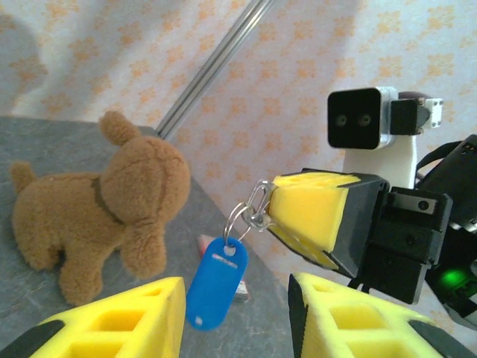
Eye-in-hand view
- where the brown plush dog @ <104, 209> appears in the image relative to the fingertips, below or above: above
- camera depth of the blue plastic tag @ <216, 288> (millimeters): 123
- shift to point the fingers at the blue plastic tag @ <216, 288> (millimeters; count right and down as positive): (-9, +22)
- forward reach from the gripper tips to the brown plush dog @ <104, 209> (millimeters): 234
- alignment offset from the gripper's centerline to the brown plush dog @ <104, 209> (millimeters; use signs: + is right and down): (-164, +117)
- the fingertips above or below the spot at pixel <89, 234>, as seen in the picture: below
